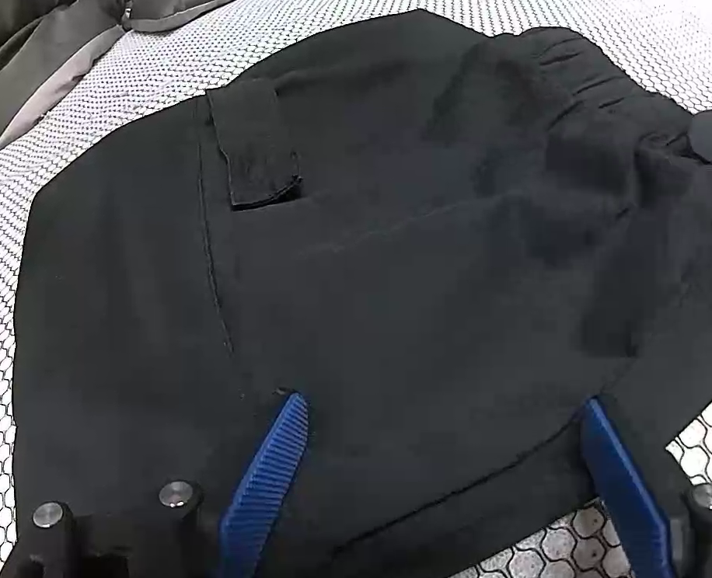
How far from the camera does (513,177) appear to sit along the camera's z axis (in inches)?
7.19

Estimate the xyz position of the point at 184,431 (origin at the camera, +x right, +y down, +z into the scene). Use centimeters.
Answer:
(-6.0, 4.8, 15.1)

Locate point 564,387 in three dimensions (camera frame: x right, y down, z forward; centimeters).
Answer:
(6.2, 3.0, 13.4)

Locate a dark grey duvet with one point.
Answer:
(30, 4)

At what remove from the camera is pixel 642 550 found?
6.9cm

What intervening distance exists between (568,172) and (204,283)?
0.152 m

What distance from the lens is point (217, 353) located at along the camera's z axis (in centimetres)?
16.6

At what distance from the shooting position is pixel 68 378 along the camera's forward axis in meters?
0.167

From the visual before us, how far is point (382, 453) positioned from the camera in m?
0.132

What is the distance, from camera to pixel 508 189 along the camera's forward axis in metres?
0.178

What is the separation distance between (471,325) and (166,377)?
11.0 centimetres

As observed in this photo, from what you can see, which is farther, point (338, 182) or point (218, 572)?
point (338, 182)

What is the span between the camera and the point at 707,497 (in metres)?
0.064

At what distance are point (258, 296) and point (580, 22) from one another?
1.294 feet

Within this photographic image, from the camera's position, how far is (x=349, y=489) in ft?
0.411

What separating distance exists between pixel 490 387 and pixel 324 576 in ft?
0.245

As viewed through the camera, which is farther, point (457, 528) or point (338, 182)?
point (338, 182)

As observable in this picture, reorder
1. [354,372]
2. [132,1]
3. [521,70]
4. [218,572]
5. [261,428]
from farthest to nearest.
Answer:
[132,1] > [521,70] > [354,372] > [261,428] > [218,572]
